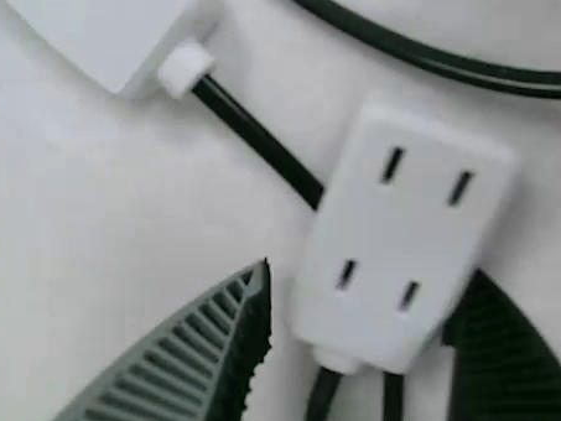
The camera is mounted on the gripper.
Camera distance of the white twin-outlet socket block at (403,240)? Spell it out. -> eleven centimetres
How far does the camera sit from the surface at (339,360)? Spell it out. -> thirteen centimetres
Along the viewing direction, how far away is the surface at (63,258)? Spell it out. -> fifteen centimetres
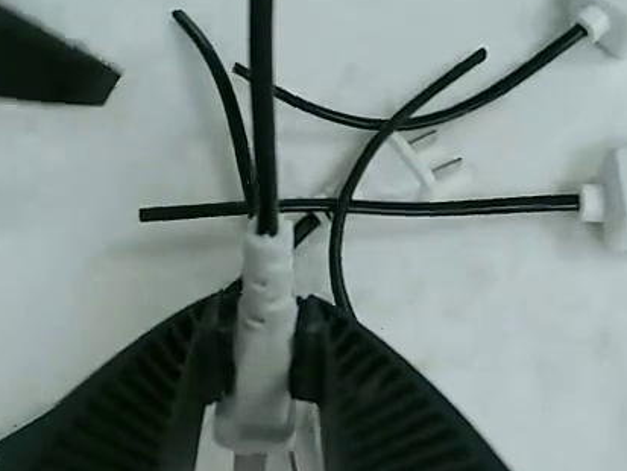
Camera distance of the surface at (551,357)? Spell it out. -> twenty centimetres
How far does the camera sit from the surface at (478,319)? Spell it out. -> twenty-one centimetres
Along the viewing direction, how far away is the white plug at (257,377)? Spell it out. -> thirteen centimetres
